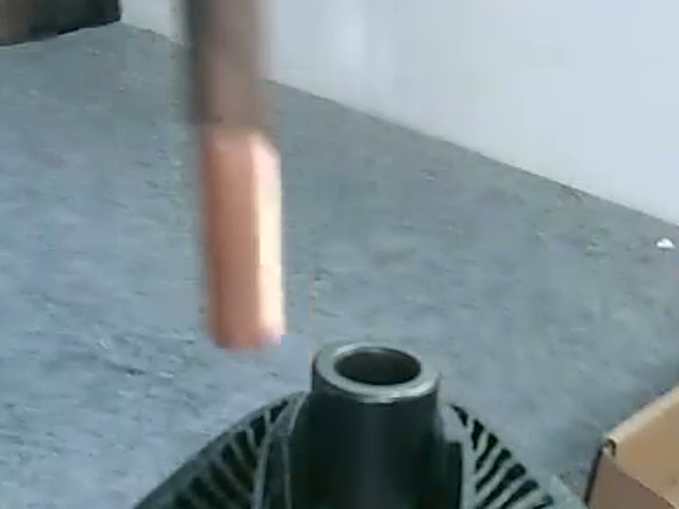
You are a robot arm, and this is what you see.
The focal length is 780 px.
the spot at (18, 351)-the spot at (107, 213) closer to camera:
spot at (18, 351)
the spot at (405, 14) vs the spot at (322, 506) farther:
spot at (405, 14)
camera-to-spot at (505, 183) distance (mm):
506
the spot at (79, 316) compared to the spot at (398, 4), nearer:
spot at (79, 316)
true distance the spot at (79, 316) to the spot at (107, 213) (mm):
100
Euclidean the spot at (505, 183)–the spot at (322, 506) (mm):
413
